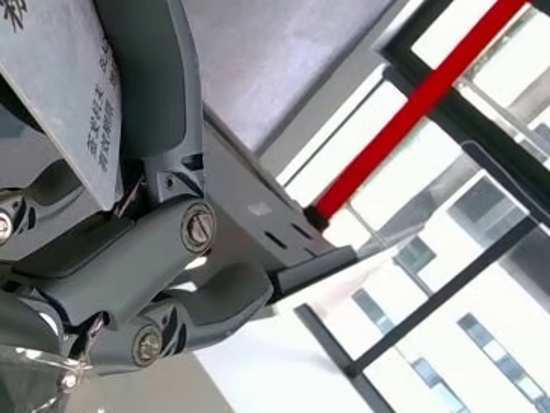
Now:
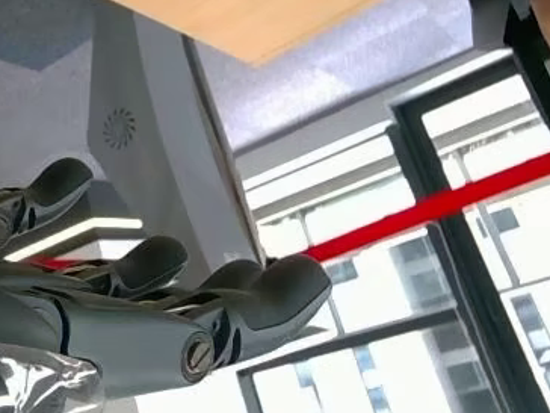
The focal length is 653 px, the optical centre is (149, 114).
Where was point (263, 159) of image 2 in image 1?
[285, 149]
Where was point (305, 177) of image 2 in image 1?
[330, 156]
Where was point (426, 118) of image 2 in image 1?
[417, 48]
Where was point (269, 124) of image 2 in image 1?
[272, 115]
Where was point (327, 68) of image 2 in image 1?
[298, 34]
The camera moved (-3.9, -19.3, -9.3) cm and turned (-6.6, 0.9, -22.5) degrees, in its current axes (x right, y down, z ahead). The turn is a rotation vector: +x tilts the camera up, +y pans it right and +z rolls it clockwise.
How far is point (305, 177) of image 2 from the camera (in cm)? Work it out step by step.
Match in image 1: (330, 156)
Lens distortion: small
Without the rotation = (330, 156) rotated by (6.6, -0.9, 22.5) degrees = (303, 146)
Parallax in y = 146 - 177 = -31 px
Pixels from centre = 146 - 114 = 32 px
Depth = (focal length * move down - pixels from centre * move ahead) / parallax = (653 * (-19.3) - 32 * (-9.3)) / (-31) = (-12602.9 - (-297.6)) / (-31) = -12305.3 / (-31) = 396.9 cm
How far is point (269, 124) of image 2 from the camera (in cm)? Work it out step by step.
Match in image 1: (272, 115)
Lens distortion: small
Without the rotation = (272, 115) rotated by (6.6, -0.9, 22.5) degrees = (267, 87)
Parallax in y = 87 - 124 = -37 px
Pixels from centre = 87 - 114 = -27 px
Depth = (focal length * move down - pixels from centre * move ahead) / parallax = (653 * (-19.3) - (-27) * (-9.3)) / (-37) = (-12602.9 - 251.1) / (-37) = -12854 / (-37) = 347.4 cm
